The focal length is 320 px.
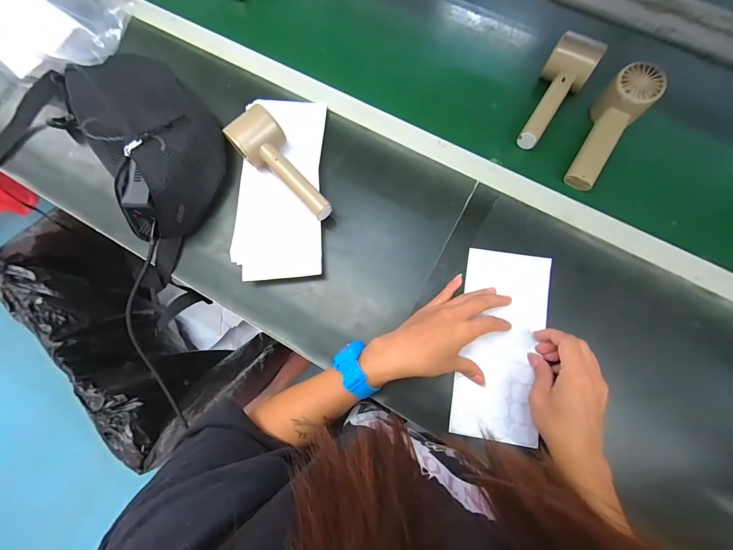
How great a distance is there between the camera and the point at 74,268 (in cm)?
67.2

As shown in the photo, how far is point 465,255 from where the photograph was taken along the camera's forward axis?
407 millimetres

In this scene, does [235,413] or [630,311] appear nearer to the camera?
[235,413]

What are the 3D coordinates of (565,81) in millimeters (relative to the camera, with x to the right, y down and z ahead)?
(254, -247, 413)

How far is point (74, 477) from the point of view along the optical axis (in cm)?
124.4

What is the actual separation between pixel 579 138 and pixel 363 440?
45.3 centimetres

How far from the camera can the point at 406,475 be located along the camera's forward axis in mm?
245

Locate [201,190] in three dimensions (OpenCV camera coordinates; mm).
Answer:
(-223, -113, 435)

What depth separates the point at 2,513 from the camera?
1117 mm

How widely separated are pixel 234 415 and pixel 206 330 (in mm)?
690

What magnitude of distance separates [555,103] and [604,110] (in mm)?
63

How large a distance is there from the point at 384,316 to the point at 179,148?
33.9 centimetres

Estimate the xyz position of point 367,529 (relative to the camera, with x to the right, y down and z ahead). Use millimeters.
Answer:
(1, 148, 187)

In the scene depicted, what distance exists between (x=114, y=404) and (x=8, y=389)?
3.685 ft

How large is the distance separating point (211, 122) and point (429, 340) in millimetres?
397

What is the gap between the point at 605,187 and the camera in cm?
90.4

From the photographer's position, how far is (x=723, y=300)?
0.366 metres

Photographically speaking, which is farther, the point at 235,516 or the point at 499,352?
the point at 499,352

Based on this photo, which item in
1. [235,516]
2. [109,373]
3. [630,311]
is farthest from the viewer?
[109,373]

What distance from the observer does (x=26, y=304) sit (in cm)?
55.7

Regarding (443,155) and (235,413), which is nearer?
(235,413)

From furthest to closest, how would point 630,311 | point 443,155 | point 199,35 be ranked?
point 199,35 > point 443,155 > point 630,311

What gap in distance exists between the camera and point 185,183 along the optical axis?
425mm
